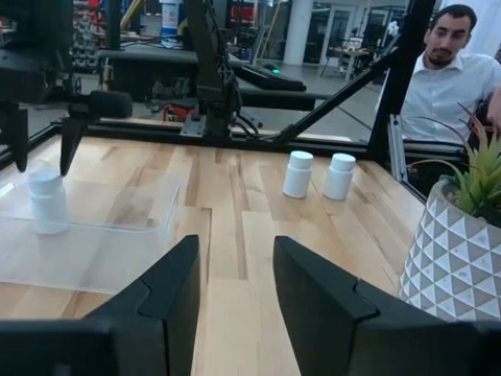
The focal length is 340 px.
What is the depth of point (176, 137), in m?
0.721
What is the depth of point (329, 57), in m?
3.755
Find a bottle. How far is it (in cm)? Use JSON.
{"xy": [299, 170], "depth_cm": 53.1}
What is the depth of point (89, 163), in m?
0.599
